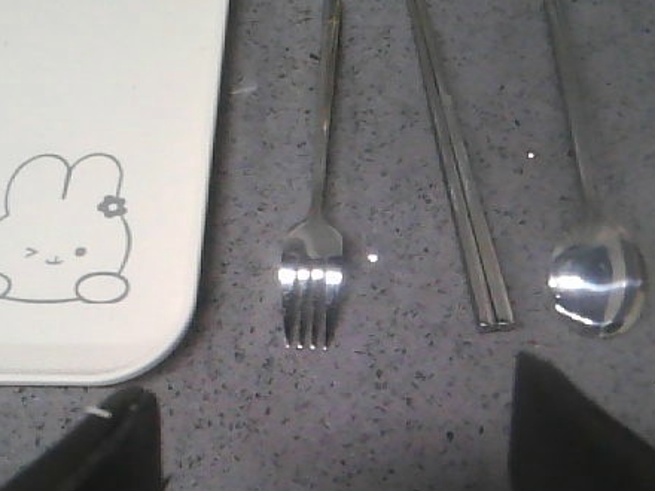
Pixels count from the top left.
Question: Is the fork seen at (x=311, y=250) to the right or left of the gripper in the image?
Answer: Left.

Question: Which is it in the photo: is the spoon seen at (x=596, y=268) to the left or to the right of the white plate seen at (x=40, y=33)?
Answer: Right.

Question: In the frame, which way do you look from the white plate seen at (x=40, y=33) to find the fork seen at (x=311, y=250): down or up?
Answer: Down.

Question: To land on the white plate seen at (x=40, y=33), should the spoon seen at (x=596, y=268) move up or down on screen?
Answer: Up.

